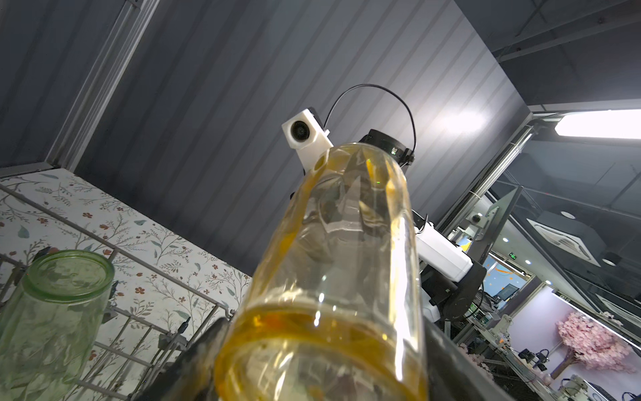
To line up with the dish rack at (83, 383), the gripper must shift left.
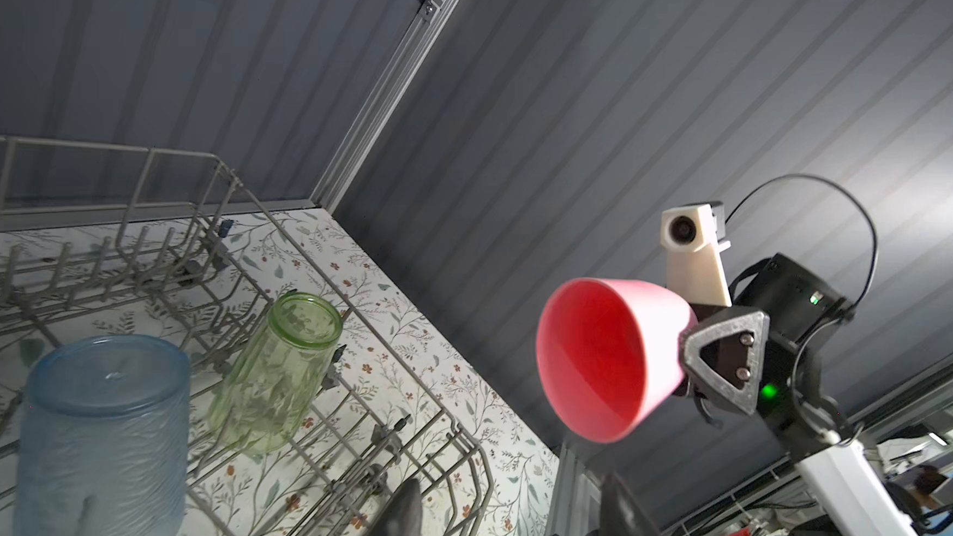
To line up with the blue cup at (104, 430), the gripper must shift left.
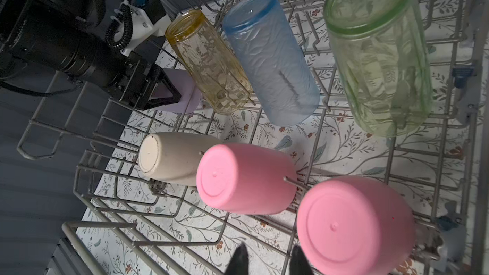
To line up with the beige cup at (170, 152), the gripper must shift left.
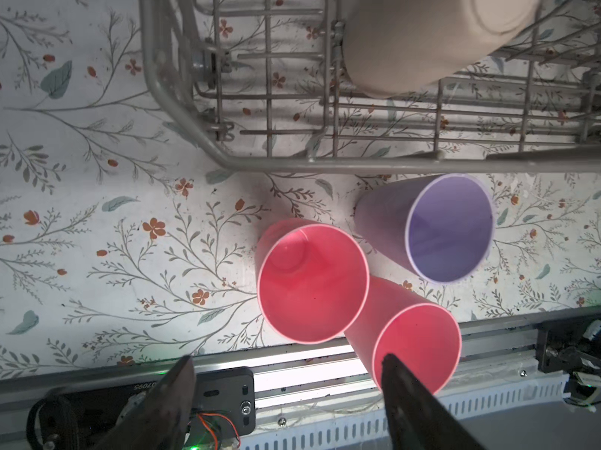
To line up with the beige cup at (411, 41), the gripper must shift right.
